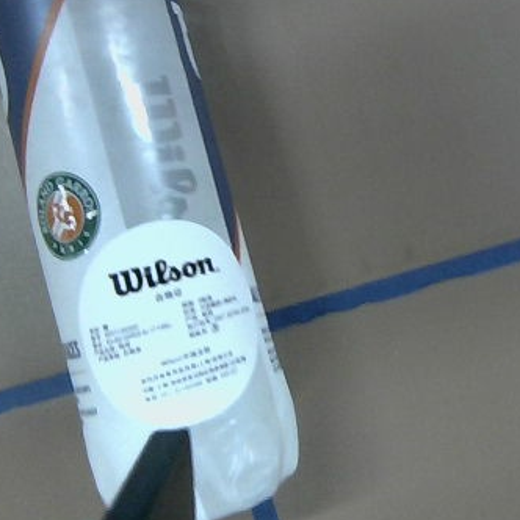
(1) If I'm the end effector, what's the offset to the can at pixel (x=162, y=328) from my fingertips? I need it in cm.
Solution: 8 centimetres to the left; 0 centimetres up; 8 centimetres forward
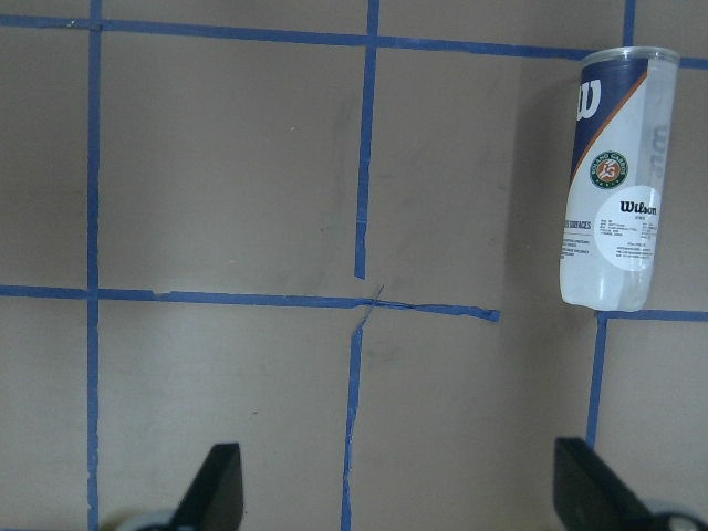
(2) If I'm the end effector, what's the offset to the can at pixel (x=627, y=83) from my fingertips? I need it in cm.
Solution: 20 centimetres to the right; 18 centimetres up; 27 centimetres forward
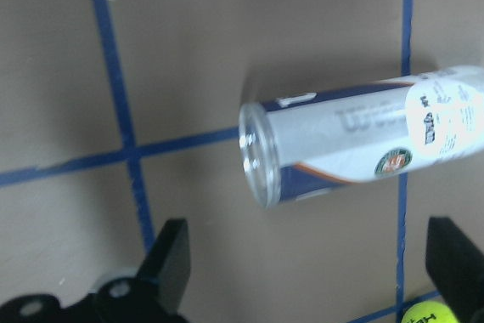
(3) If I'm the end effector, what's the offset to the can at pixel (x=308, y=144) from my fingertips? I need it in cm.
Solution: 1 centimetre to the right; 1 centimetre up; 11 centimetres forward
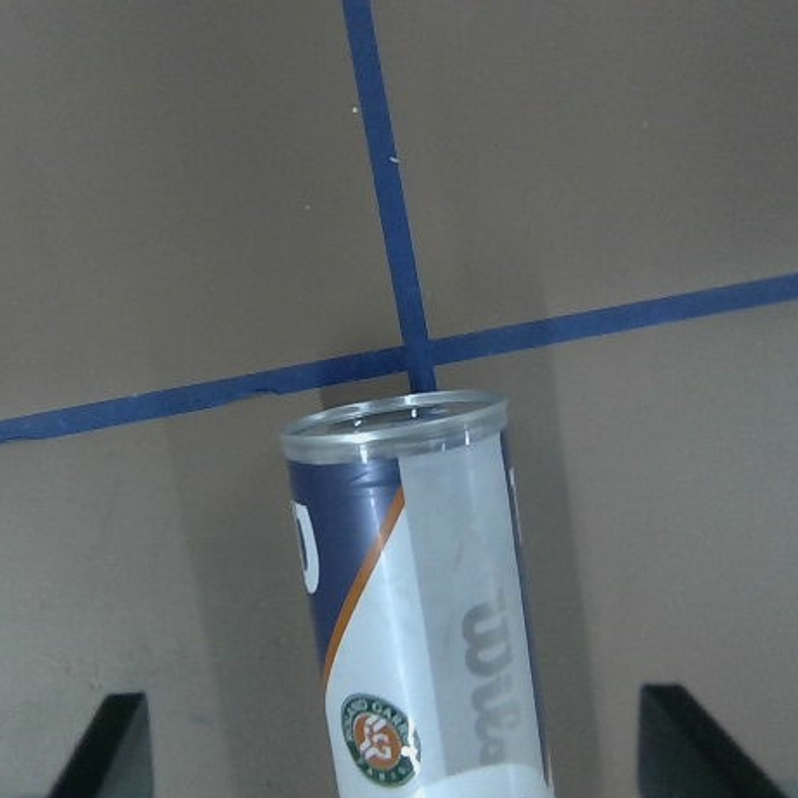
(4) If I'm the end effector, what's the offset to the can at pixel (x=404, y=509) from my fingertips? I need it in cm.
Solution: 1 centimetre to the right; 2 centimetres up; 8 centimetres forward
